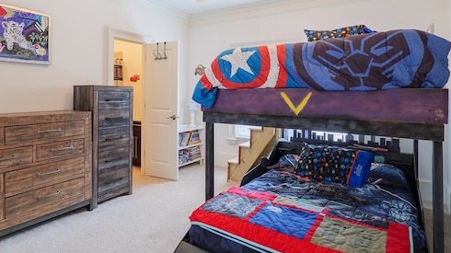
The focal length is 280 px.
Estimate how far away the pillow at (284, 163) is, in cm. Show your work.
Edge pixels: (268, 167), (296, 167)
Actual size ~ 30.9 cm
Size in the image = 296 - 268 = 28 px
Depth = focal length * actual size / size in the image = 280 * 30.9 / 28 = 309.0 cm
